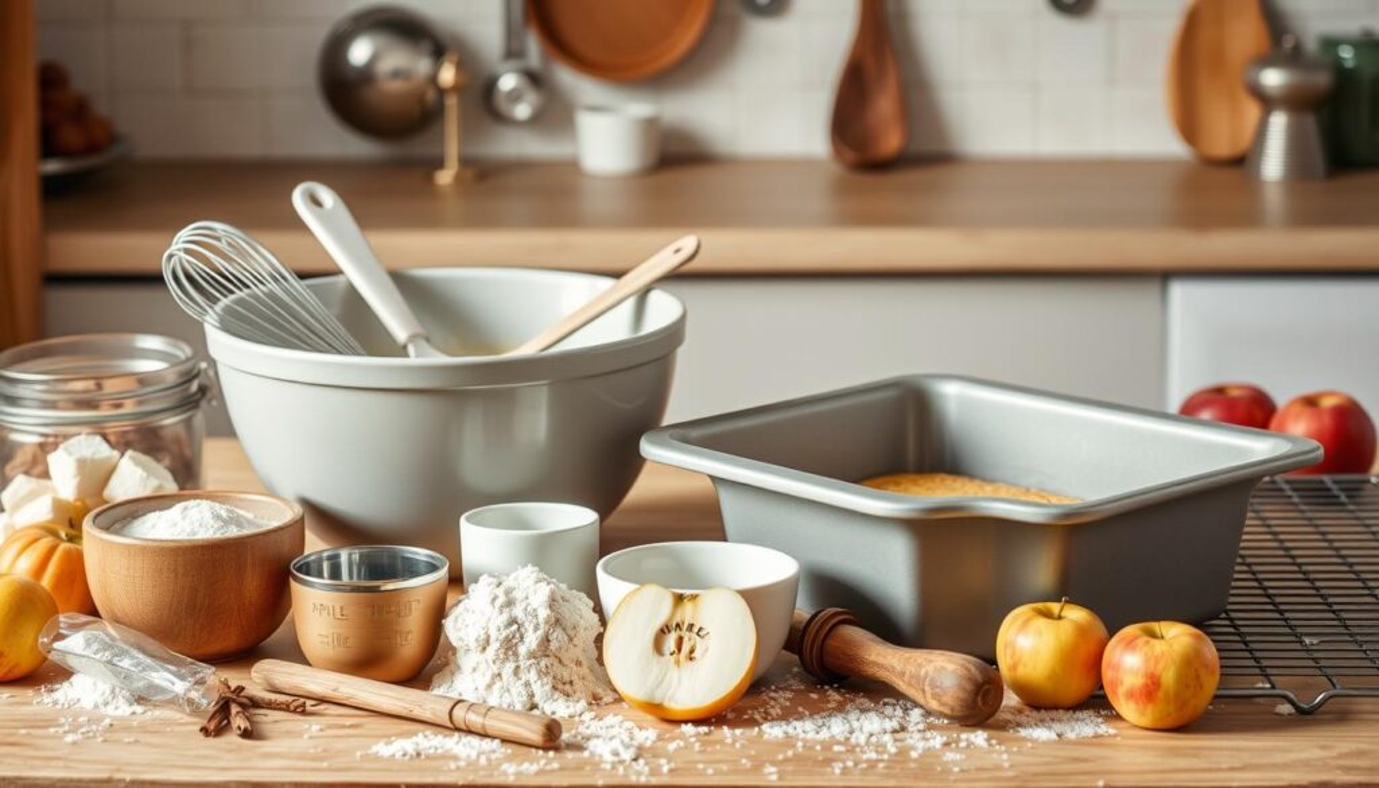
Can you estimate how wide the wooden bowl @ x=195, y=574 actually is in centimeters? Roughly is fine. 11 cm.
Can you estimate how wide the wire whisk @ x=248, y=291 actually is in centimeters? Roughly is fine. 6 cm.
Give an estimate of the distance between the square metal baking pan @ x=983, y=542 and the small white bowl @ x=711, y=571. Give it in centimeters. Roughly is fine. 16 cm.
